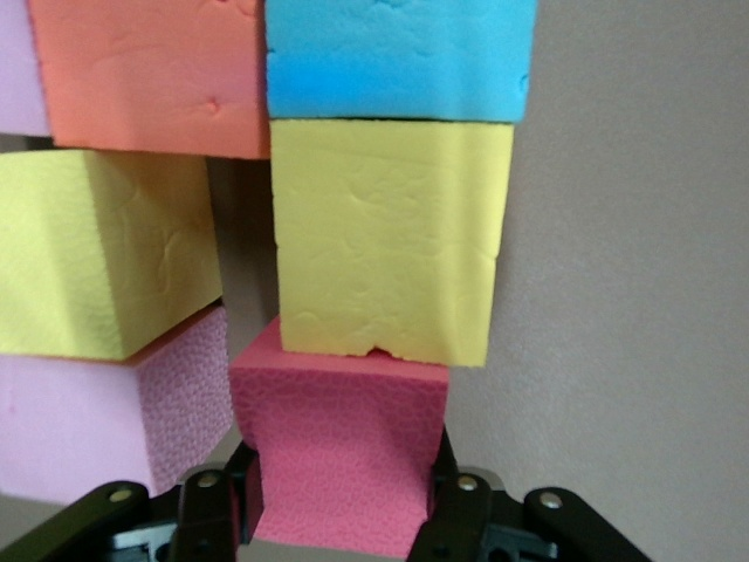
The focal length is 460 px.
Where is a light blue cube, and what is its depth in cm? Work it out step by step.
Location: (398, 60)
Edge pixels: (266, 62), (530, 62)
Size in pixels = 530 - 266 = 264 px
Real size ≈ 6.0 cm
Distance = focal length × real size / size in pixels = 460 × 6.0 / 264 = 10.5 cm
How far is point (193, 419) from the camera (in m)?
0.17
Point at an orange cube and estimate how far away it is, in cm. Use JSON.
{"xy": [153, 70], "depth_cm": 11.0}
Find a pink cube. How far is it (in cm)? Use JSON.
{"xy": [95, 423], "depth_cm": 14.6}
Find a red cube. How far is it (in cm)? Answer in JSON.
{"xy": [341, 450], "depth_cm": 12.8}
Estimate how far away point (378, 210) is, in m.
0.11
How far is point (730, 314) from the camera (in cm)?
16.3
